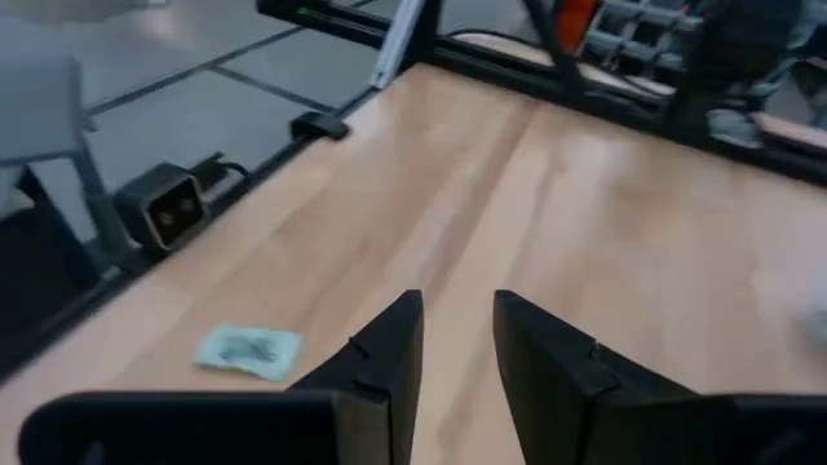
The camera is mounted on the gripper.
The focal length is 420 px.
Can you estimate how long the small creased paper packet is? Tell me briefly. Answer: Roughly 5.7cm at its longest.
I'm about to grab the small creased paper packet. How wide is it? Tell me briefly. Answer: I'd estimate 2.6cm.
